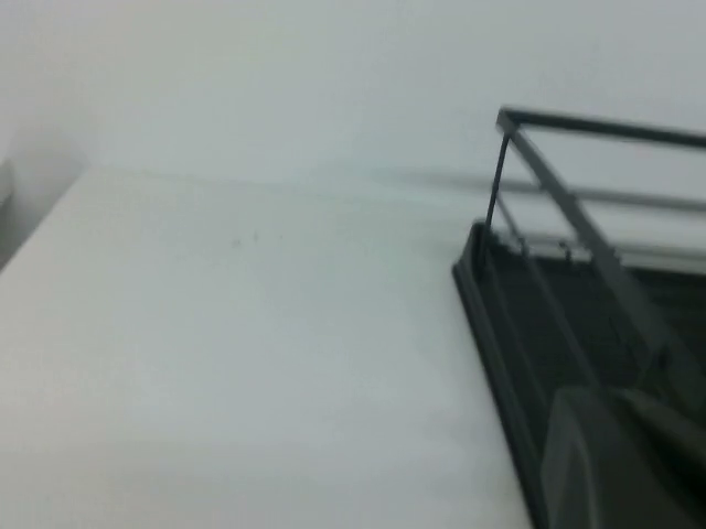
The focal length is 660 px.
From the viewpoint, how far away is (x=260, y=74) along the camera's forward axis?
1.766 ft

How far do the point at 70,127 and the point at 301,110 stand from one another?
19.5 cm

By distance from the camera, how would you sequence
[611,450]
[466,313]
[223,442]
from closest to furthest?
[611,450] < [223,442] < [466,313]

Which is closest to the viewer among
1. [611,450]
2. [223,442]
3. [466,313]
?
[611,450]

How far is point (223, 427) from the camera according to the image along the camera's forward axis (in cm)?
33.8

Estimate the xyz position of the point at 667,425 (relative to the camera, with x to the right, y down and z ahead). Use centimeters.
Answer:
(4.5, 2.2, 9.5)

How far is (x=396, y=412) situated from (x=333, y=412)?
35 mm

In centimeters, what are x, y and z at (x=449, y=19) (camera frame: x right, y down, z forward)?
(7.7, -19.4, 51.1)

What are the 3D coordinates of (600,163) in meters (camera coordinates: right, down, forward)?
(0.214, -0.093, 0.570)

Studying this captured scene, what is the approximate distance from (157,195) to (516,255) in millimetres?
298

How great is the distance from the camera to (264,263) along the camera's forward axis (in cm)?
48.3

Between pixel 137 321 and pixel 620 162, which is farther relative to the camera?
pixel 620 162

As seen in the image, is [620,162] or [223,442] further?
[620,162]

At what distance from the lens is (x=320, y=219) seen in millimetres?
557

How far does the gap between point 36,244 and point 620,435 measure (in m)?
0.46

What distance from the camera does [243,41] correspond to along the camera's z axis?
0.52m

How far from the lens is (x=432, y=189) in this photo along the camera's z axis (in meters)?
0.59

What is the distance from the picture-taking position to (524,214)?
0.60 metres

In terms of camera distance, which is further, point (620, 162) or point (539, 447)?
point (620, 162)

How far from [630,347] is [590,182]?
198mm

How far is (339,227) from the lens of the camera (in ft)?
1.80

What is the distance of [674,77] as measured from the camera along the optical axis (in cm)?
52.8
